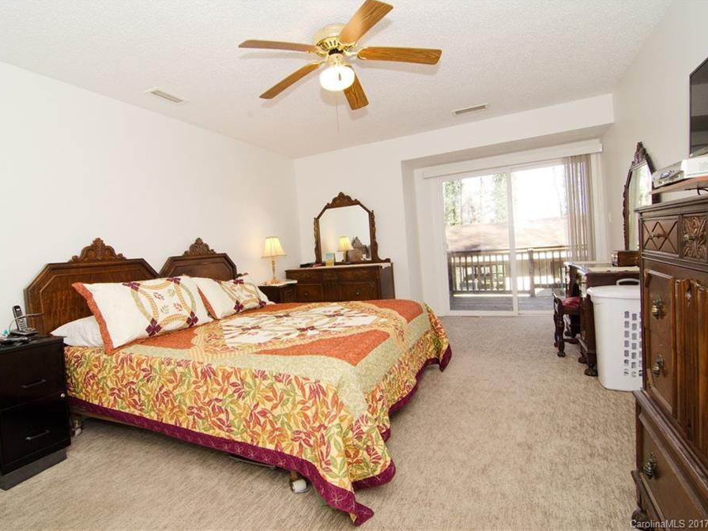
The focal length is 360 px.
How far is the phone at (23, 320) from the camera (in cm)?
213.8
